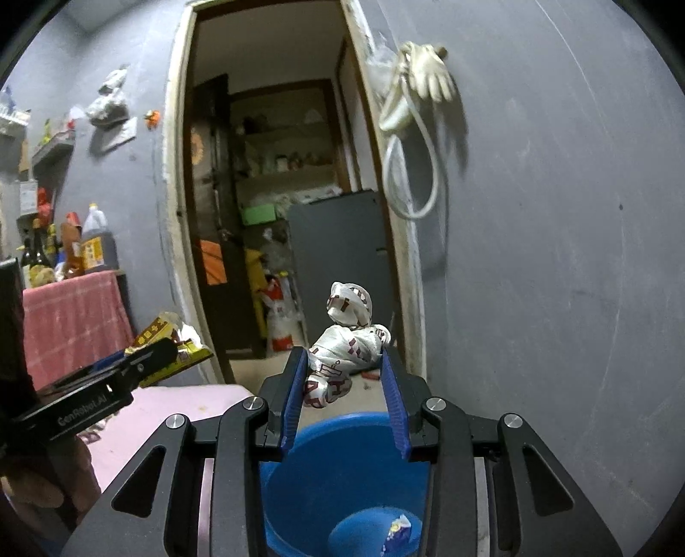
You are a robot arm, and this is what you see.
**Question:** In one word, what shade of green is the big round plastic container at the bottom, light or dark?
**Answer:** Blue

**Question:** point 347,312 further than 0.3 meters from cam
**Answer:** no

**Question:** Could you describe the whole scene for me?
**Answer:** The view is from a gripper in a home with grey walls, where a doorway opens onto a cluttered space with shelves. Bottles stand above a pink checked cloth on the left, and gloves and a pale hose hang on the wall to the right of the doorway. Another gripper, held by a hand, has a yellow packet in its jaws at the left.

**Question:** which one closer to camera, the twisted white wrapper at 349,343 or point 282,361?
**Answer:** Pretty sure it's the twisted white wrapper at 349,343.

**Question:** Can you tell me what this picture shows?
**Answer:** A black two-jawed gripper holds a crumpled, twisted white wrapper with dark reddish markings in a grey-walled room with an open doorway.

**Question:** distance between the twisted white wrapper at 349,343 and point 279,111?
**Answer:** I get 2.308 meters.

**Question:** Identify whichever of point 255,346 and point 316,435 lies farther from the camera.
**Answer:** Point 255,346 is farther.

